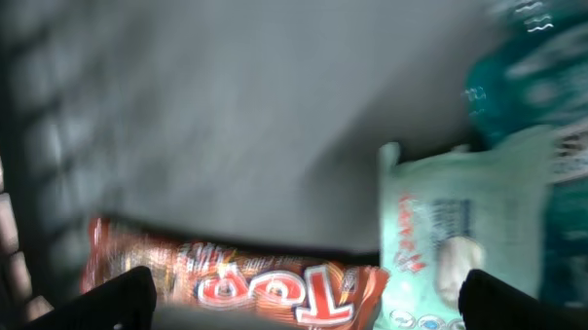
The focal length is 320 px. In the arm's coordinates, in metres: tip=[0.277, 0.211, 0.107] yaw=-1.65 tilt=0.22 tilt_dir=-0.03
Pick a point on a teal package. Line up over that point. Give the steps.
Teal package: pixel (557, 79)
Spot straight below the gripper: (307, 198)
Gap right in the image ≈ 0.102 m
Gap up in the image ≈ 0.064 m
Image right, in the arm's axes = (cos(yaw), sin(yaw)) = (cos(-1.65), sin(-1.65)) = (-0.079, -0.997)
Image up, in the arm's axes = (-sin(yaw), cos(yaw)) = (0.997, -0.079)
Move = gap right × image right + gap up × image up = 0.102 × (-0.079, -0.997) + 0.064 × (0.997, -0.079) = (0.056, -0.107) m
Goal = tip + move = (0.277, 0.211) + (0.056, -0.107) = (0.333, 0.104) m
Distance to move = √(0.056² + (-0.107)²) = 0.121 m
Lined up before moving (within 0.02 m)? 0.121 ≥ 0.02, so no
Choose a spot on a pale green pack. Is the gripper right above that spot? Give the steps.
Pale green pack: pixel (446, 234)
Spot straight below the gripper: (307, 198)
Gap right in the image ≈ 0.068 m
Gap up in the image ≈ -0.008 m
Image right, in the arm's axes = (cos(yaw), sin(yaw)) = (cos(-1.65), sin(-1.65)) = (-0.079, -0.997)
Image up, in the arm's axes = (-sin(yaw), cos(yaw)) = (0.997, -0.079)
Move = gap right × image right + gap up × image up = 0.068 × (-0.079, -0.997) + (-0.008) × (0.997, -0.079) = (-0.013, -0.067) m
Goal = tip + move = (0.277, 0.211) + (-0.013, -0.067) = (0.264, 0.144) m
Distance to move = √((-0.013)² + (-0.067)²) = 0.068 m
Lined up (within 0.02 m)? 0.068 ≥ 0.02, so no
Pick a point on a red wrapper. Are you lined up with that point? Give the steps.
Red wrapper: pixel (256, 286)
Spot straight below the gripper: (307, 198)
Gap right in the image ≈ -0.029 m
Gap up in the image ≈ -0.051 m
Image right, in the arm's axes = (cos(yaw), sin(yaw)) = (cos(-1.65), sin(-1.65)) = (-0.079, -0.997)
Image up, in the arm's axes = (-sin(yaw), cos(yaw)) = (0.997, -0.079)
Move = gap right × image right + gap up × image up = -0.029 × (-0.079, -0.997) + (-0.051) × (0.997, -0.079) = (-0.049, 0.033) m
Goal = tip + move = (0.277, 0.211) + (-0.049, 0.033) = (0.228, 0.244) m
Distance to move = √((-0.049)² + 0.033²) = 0.059 m
Lined up (within 0.02 m)? 0.059 ≥ 0.02, so no
